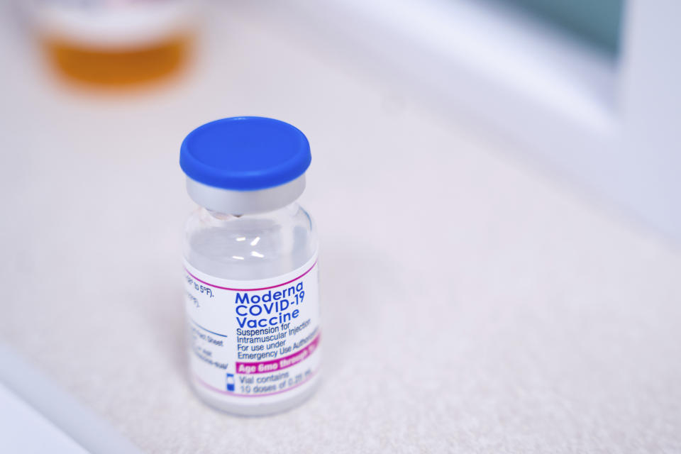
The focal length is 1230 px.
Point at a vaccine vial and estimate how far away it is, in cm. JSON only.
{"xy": [250, 266], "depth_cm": 21.7}
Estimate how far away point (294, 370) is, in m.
0.223
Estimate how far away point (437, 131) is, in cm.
31.5
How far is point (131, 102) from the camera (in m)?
0.325
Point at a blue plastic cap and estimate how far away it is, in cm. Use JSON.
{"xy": [245, 153], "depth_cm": 20.5}
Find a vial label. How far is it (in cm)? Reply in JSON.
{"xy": [254, 334], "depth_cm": 21.4}
